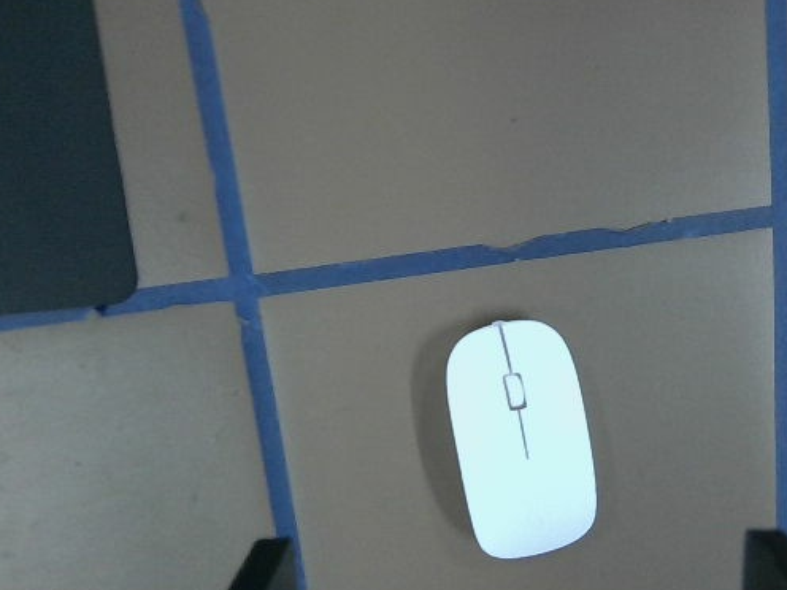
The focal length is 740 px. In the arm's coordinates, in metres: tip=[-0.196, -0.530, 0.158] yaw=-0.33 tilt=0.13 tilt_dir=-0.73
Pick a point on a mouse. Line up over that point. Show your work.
Mouse: pixel (518, 419)
Going straight down, the gripper lands at: (442, 354)
Gap right in the image ≈ 0.029 m
Gap up in the image ≈ -0.024 m
Image right, in the arm's axes = (cos(yaw), sin(yaw)) = (cos(-0.33), sin(-0.33)) = (0.946, -0.324)
Image up, in the arm's axes = (-sin(yaw), cos(yaw)) = (0.324, 0.946)
Move = gap right × image right + gap up × image up = 0.029 × (0.946, -0.324) + (-0.024) × (0.324, 0.946) = (0.020, -0.032) m
Target = tip + move = (-0.196, -0.530) + (0.020, -0.032) = (-0.176, -0.562) m
Distance to move = √(0.020² + (-0.032)²) = 0.038 m
Lined up already (within 0.02 m)? 0.038 ≥ 0.02, so no
